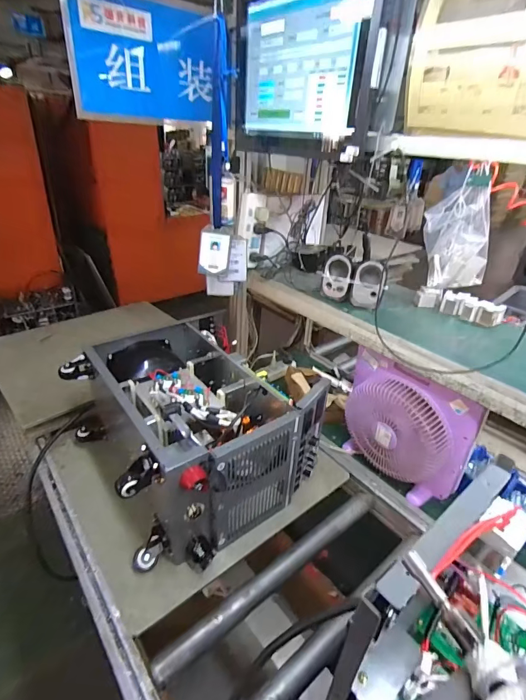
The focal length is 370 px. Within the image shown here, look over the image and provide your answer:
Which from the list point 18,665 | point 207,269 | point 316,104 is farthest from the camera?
point 18,665

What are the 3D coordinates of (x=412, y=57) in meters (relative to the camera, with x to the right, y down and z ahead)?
(0.227, -0.445, 0.567)

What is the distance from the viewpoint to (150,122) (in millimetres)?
892

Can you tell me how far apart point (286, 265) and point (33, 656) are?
5.239ft

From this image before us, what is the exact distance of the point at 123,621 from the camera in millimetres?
680

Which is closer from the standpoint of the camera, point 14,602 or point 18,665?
point 18,665

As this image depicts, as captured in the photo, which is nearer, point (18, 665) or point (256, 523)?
point (256, 523)

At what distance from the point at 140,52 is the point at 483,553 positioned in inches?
42.56

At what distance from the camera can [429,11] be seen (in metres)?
0.538

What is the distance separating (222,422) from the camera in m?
0.768

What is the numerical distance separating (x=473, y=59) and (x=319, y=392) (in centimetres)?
61.6

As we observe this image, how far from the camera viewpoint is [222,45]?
2.413ft

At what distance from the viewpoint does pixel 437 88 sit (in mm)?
562

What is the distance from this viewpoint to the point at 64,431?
103.5 centimetres

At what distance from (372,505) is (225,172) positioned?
879 mm

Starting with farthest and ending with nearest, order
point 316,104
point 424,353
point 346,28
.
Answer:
1. point 424,353
2. point 316,104
3. point 346,28

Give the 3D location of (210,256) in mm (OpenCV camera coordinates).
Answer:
(-130, -234, 933)

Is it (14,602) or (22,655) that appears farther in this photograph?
(14,602)

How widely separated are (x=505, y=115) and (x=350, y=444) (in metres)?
0.806

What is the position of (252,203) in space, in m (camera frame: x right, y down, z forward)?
(-0.030, -0.406, 1.038)

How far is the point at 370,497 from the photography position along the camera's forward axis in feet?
3.125

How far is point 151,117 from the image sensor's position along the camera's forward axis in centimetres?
87.8

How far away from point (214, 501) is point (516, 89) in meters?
0.804
